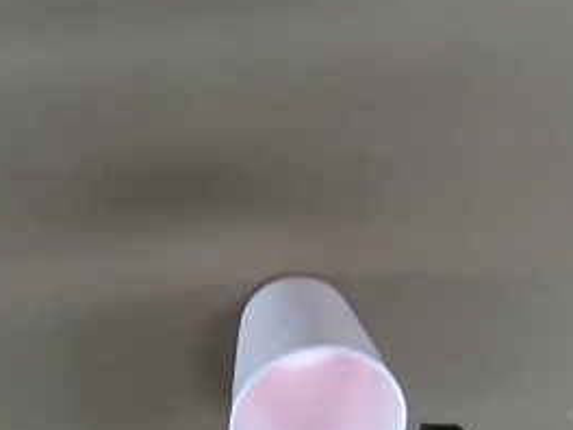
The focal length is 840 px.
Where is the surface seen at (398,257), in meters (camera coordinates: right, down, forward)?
(0.055, 0.020, 0.431)

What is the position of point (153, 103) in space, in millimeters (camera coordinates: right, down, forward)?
(-62, -52, 382)

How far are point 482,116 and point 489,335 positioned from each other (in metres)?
0.12

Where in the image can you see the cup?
[311,389]

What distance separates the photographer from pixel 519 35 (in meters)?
0.39

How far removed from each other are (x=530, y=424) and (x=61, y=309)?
0.26m

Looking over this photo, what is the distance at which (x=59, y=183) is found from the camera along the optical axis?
1.284ft

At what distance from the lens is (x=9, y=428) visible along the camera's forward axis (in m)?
0.44

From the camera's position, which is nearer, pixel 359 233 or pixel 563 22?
pixel 563 22

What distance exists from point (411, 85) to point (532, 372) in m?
0.18

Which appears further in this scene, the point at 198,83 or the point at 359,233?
the point at 359,233

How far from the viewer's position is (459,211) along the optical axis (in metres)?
0.42

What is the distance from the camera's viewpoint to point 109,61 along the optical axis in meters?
0.37

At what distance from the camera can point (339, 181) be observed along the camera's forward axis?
0.41 meters

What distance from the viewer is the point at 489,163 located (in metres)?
0.42

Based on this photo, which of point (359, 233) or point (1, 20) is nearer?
point (1, 20)

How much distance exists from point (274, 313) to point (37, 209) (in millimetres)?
122

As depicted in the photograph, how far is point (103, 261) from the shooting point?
1.348 ft
